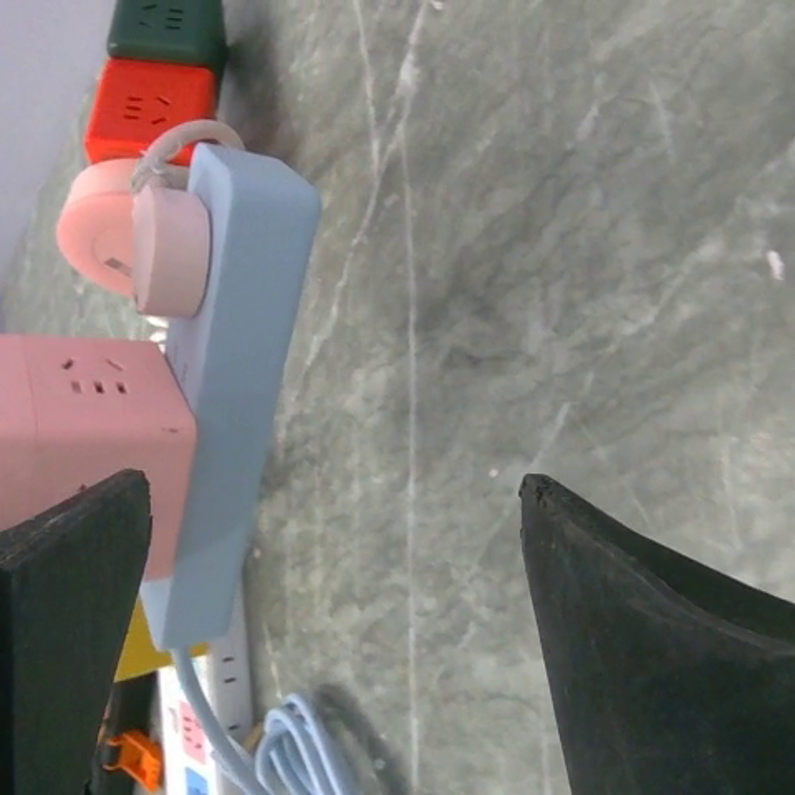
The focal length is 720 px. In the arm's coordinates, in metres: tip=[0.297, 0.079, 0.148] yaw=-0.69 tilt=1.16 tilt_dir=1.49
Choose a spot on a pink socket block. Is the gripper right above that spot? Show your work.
Pink socket block: at (77, 404)
Where the gripper would land: (680, 446)
Offset right in the image ~ -0.085 m
Offset up in the image ~ 0.015 m
Image right, in the arm's axes = (cos(yaw), sin(yaw)) = (cos(-0.69), sin(-0.69)) = (0.771, -0.637)
Image up, in the arm's axes = (-sin(yaw), cos(yaw)) = (0.637, 0.771)
Move = offset right * image right + offset up * image up = -0.085 * (0.771, -0.637) + 0.015 * (0.637, 0.771) = (-0.056, 0.066) m
Goal = tip + move = (0.297, 0.079) + (-0.056, 0.066) = (0.241, 0.145) m
Length of the move = sqrt((-0.056)**2 + 0.066**2) = 0.087 m
Lined up (within 0.02 m)? 0.087 >= 0.02, so no
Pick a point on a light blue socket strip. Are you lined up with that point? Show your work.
Light blue socket strip: at (227, 346)
Where the gripper would land: (680, 446)
Offset right in the image ~ -0.062 m
Offset up in the image ~ 0.031 m
Image right, in the arm's axes = (cos(yaw), sin(yaw)) = (cos(-0.69), sin(-0.69)) = (0.771, -0.637)
Image up, in the arm's axes = (-sin(yaw), cos(yaw)) = (0.637, 0.771)
Move = offset right * image right + offset up * image up = -0.062 * (0.771, -0.637) + 0.031 * (0.637, 0.771) = (-0.028, 0.063) m
Goal = tip + move = (0.297, 0.079) + (-0.028, 0.063) = (0.269, 0.142) m
Length of the move = sqrt((-0.028)**2 + 0.063**2) = 0.069 m
Lined up (within 0.02 m)? 0.069 >= 0.02, so no
